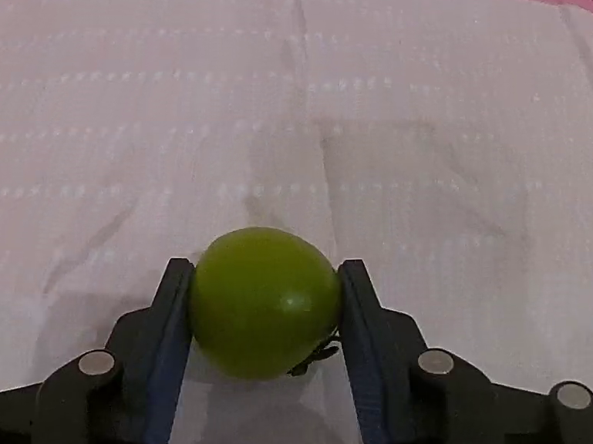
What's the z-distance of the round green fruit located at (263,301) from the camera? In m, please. 0.094
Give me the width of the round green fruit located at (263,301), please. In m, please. 0.034
